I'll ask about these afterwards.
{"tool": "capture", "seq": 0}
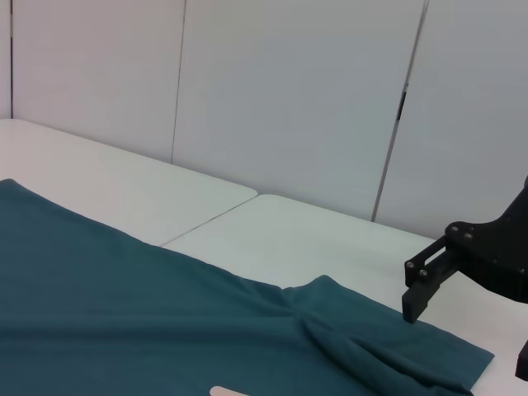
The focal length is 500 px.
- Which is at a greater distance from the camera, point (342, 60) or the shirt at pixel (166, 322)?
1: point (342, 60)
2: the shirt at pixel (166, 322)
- 1
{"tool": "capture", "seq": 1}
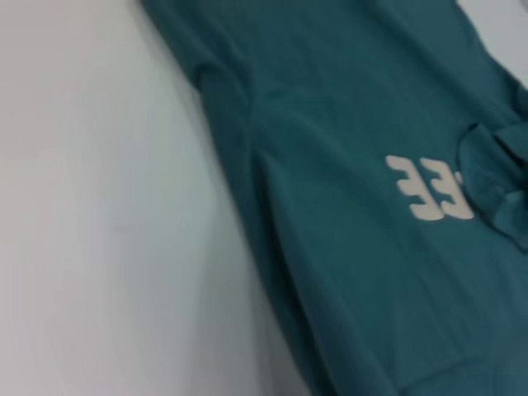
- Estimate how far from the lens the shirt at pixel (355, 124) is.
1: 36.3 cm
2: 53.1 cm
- 1
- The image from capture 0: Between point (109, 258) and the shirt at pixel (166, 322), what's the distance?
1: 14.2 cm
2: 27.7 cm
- 1
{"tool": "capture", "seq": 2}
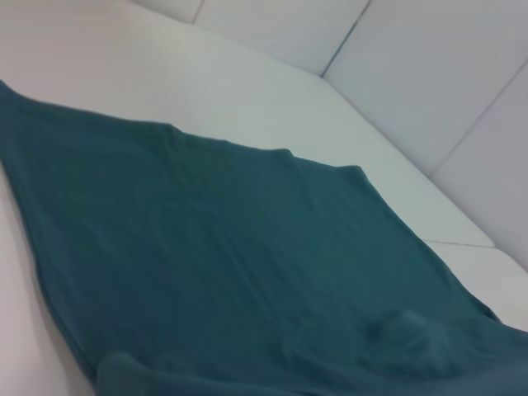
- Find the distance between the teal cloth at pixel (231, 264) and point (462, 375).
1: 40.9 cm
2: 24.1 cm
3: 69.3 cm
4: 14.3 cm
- 2
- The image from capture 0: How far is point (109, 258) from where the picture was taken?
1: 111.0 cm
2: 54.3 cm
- 2
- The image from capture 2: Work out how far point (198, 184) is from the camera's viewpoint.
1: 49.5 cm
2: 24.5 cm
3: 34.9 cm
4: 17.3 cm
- 1
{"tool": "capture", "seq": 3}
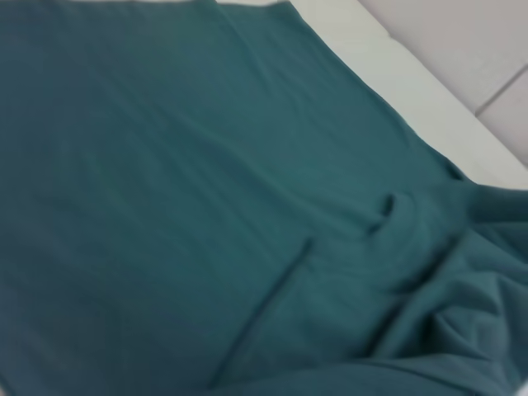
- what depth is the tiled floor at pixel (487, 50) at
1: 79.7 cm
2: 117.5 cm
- 1
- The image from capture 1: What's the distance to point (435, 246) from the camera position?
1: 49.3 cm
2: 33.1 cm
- 2
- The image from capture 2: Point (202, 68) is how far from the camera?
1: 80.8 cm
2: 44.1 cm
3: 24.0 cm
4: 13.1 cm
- 1
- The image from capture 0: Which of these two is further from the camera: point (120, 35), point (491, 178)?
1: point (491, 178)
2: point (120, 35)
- 2
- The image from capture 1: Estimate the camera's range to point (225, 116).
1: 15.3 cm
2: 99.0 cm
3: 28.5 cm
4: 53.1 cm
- 3
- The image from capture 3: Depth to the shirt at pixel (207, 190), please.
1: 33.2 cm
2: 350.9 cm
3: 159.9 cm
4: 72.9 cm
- 1
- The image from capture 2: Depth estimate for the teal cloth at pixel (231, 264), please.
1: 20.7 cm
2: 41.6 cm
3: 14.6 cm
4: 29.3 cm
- 2
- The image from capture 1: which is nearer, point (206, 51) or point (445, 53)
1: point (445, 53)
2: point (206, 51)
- 2
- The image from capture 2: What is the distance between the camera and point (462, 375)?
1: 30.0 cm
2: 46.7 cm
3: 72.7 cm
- 2
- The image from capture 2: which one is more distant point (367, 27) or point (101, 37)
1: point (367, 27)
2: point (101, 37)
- 1
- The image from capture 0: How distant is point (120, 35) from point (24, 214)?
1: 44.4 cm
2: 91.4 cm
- 1
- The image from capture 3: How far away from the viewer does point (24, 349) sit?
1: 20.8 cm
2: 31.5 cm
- 1
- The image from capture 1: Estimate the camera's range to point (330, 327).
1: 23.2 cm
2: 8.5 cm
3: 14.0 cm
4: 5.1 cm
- 1
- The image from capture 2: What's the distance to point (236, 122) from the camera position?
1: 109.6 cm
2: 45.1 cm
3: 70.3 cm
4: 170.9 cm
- 3
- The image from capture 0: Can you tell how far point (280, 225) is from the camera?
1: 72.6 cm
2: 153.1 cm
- 1
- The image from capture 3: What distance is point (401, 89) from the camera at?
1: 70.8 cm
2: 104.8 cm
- 1
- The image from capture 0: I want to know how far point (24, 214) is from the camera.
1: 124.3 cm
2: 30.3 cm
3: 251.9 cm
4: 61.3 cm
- 4
